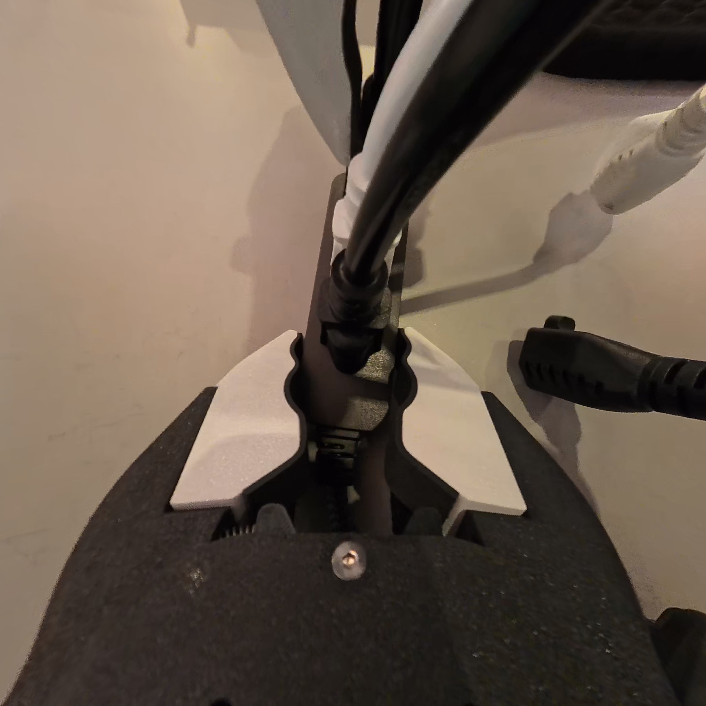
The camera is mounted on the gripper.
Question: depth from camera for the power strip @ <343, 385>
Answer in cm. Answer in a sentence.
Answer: From the lens, the power strip @ <343, 385> is about 11.7 centimeters away.

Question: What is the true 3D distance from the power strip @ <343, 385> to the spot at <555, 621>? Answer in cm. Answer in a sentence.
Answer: The Euclidean distance from the power strip @ <343, 385> to the spot at <555, 621> measures 8.5 centimeters.

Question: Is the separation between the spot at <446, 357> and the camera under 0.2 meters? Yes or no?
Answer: Yes

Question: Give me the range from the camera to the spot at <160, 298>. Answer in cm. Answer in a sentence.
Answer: The spot at <160, 298> appears at a camera distance of 15.1 centimeters.

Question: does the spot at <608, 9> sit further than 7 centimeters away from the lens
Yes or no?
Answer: Yes

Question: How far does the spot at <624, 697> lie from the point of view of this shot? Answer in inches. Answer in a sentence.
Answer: The camera is separated from the spot at <624, 697> by 1.5 inches.

